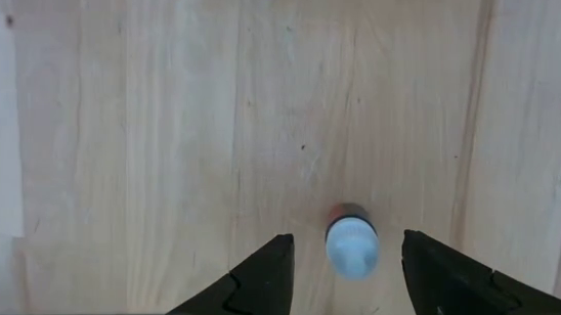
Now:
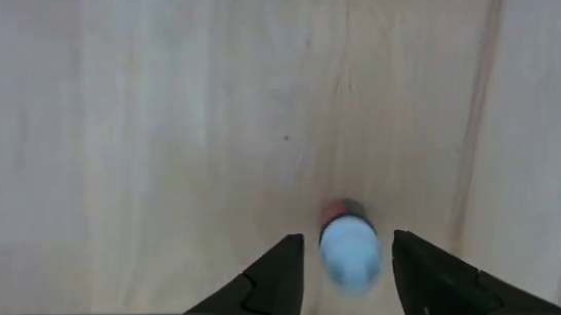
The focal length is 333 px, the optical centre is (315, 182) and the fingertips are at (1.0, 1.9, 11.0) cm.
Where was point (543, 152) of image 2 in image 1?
[533, 157]
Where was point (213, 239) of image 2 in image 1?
[234, 239]
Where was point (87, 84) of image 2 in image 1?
[129, 100]
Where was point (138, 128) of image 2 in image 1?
[173, 139]
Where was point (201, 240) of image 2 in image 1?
[223, 241]
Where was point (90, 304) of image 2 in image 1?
[126, 301]
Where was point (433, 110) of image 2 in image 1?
[432, 121]
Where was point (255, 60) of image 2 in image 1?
[276, 81]
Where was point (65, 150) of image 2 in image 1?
[107, 160]
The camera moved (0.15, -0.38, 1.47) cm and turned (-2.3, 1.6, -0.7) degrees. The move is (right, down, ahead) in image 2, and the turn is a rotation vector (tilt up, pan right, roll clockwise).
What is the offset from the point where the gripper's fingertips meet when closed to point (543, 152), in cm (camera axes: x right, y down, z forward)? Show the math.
Same point in image 1: (533, 157)
Lens distortion: small
Without the rotation = (533, 157) rotated by (2.3, -1.6, 0.7) degrees = (521, 147)
Shift in x = 521 − 543 = -22 px
Pixels from centre = 521 − 315 = 206 px
Depth = (focal length × move right − pixels from centre × move ahead) ÷ shift = (333 × 0.15 − 206 × 1.47) ÷ (-22) = (49.95 − 302.82) ÷ (-22) = -252.87 ÷ (-22) = 11.5 cm
Right of the camera = (x − centre x) × depth ÷ focal length = (543 − 315) × 11.5 ÷ 333 = 7.9 cm
Down from the camera = (y − centre y) × depth ÷ focal length = (152 − 182) × 11.5 ÷ 333 = -1.0 cm
From the fingertips = (right, down, depth) − fingertips = (7.9, -1.0, 11.5) − (1.0, 1.9, 11.0) = (6.9, -2.9, 0.5) cm
If I closed now, would that point be between the fingertips? no
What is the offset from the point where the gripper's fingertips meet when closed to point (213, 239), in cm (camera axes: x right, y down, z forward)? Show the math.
Same point in image 1: (234, 239)
Lens distortion: small
Without the rotation = (234, 239) rotated by (2.3, -1.6, 0.7) degrees = (224, 225)
Shift in y = 225 − 239 = -14 px
Pixels from centre = 225 − 182 = 43 px
Depth = (focal length × move down − pixels from centre × move ahead) ÷ shift = (333 × (-0.38) − 43 × 1.47) ÷ (-14) = (-126.54 − 63.21) ÷ (-14) = -189.75 ÷ (-14) = 13.6 cm
Right of the camera = (x − centre x) × depth ÷ focal length = (213 − 315) × 13.6 ÷ 333 = -4.2 cm
Down from the camera = (y − centre y) × depth ÷ focal length = (239 − 182) × 13.6 ÷ 333 = 2.3 cm
From the fingertips = (right, down, depth) − fingertips = (-4.2, 2.3, 13.6) − (1.0, 1.9, 11.0) = (-5.2, 0.4, 2.6) cm
If I closed now, would that point be between the fingertips? no
